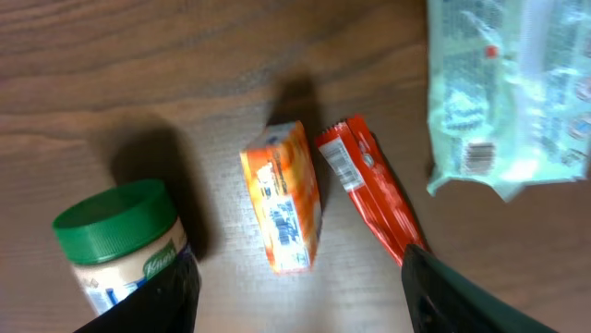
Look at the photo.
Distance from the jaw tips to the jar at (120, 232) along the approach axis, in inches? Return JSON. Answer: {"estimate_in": 2.4}
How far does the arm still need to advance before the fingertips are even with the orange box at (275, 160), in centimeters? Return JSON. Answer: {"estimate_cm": 6.1}
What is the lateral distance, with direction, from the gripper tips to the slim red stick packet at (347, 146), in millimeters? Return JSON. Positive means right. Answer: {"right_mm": 34}
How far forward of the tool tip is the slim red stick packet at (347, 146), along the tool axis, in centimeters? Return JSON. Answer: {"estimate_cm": 10.7}
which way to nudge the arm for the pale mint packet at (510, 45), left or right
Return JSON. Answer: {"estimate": "right"}
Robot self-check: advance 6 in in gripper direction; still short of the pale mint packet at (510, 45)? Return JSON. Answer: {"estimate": false}
